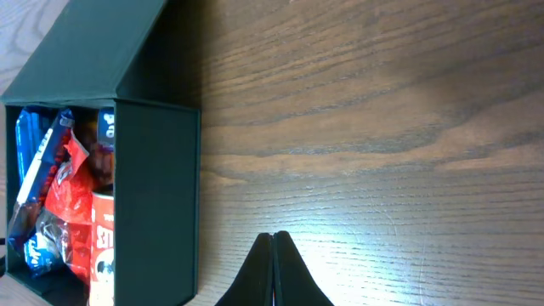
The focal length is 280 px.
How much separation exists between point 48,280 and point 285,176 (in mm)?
269

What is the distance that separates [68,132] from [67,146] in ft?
0.047

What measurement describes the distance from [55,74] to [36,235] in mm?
166

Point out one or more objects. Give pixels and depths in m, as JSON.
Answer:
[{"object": "box wall", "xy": [157, 195], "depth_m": 0.216}, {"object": "open lid", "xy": [86, 51], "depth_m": 0.235}]

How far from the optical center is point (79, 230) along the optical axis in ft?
0.880

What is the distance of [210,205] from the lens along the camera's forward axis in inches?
9.88

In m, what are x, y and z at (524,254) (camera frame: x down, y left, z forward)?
(0.054, -0.135, 0.145)

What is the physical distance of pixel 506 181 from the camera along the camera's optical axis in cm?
14.7

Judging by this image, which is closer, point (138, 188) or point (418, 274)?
point (418, 274)

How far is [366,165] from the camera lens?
183 mm

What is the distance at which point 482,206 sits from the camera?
15.3 centimetres

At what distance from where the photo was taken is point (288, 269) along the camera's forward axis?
69mm

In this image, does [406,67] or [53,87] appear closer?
[406,67]

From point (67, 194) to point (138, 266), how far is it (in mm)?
113

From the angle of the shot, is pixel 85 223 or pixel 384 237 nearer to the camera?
pixel 384 237

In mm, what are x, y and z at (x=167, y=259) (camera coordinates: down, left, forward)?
(89, 84, 225)

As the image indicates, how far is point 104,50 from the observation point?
219mm

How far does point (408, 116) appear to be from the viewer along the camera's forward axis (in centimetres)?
17.0
